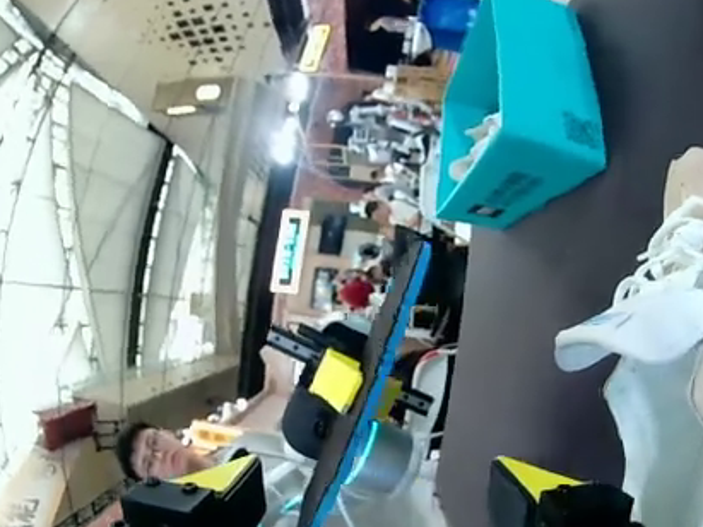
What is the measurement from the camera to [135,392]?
5.35 m

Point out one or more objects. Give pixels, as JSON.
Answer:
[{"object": "insole", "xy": [372, 358]}, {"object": "shoe", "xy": [697, 339]}]

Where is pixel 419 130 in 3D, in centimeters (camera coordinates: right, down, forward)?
(85.7, -177.3, 447.5)

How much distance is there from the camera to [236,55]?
5.94 metres

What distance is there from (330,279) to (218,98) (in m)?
4.22

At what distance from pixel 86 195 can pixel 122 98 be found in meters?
1.78

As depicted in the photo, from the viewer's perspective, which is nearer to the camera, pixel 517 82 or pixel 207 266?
pixel 517 82

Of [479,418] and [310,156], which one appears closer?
[479,418]

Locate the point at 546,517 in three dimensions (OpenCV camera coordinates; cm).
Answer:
(4.6, 5.8, 6.0)

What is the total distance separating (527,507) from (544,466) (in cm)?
40.1

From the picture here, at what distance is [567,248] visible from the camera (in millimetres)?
421

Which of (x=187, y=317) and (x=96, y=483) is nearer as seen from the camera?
(x=96, y=483)

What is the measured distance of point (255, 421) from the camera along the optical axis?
5881 millimetres

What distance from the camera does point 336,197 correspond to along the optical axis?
7.05 meters

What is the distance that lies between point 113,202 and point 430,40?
5173mm

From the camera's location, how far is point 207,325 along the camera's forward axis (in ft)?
22.97

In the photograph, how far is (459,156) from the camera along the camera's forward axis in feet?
2.36

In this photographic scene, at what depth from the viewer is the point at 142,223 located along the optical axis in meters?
5.78
